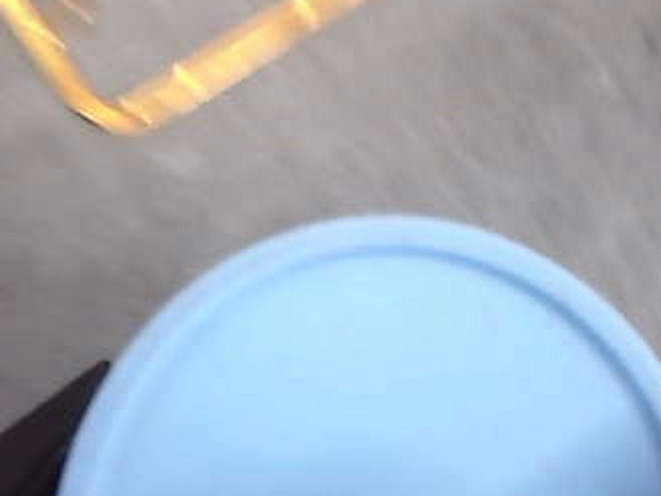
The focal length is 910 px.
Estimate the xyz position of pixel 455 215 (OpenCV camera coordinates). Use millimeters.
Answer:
(36, -9, 262)

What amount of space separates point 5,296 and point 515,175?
14.5 cm

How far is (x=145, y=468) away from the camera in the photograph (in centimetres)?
7.8

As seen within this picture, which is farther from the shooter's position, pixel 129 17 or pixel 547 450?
pixel 129 17

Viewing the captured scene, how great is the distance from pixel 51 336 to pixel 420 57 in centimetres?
13.0

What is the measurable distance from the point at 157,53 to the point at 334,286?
192mm

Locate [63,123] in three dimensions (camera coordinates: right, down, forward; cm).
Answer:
(-7.4, -3.4, 25.3)

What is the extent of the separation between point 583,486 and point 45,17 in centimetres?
22.0

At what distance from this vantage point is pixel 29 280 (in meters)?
0.245

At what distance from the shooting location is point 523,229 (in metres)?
0.264

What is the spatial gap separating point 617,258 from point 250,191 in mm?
109

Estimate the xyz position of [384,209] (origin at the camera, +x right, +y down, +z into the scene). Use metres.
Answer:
(0.016, -0.011, 0.260)

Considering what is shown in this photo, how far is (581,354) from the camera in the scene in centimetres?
8.4

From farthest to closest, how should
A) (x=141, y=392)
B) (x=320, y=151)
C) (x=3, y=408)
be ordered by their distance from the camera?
(x=320, y=151)
(x=3, y=408)
(x=141, y=392)

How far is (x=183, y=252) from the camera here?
0.825 ft

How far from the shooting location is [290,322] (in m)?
0.082

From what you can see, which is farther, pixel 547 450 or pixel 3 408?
pixel 3 408

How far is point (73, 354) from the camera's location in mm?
244

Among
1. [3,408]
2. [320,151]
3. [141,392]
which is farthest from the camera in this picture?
[320,151]

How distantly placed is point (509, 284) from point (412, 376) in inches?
0.51

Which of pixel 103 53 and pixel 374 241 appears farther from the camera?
pixel 103 53

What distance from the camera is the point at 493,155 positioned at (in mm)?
266

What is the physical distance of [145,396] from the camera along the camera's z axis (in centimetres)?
7.9
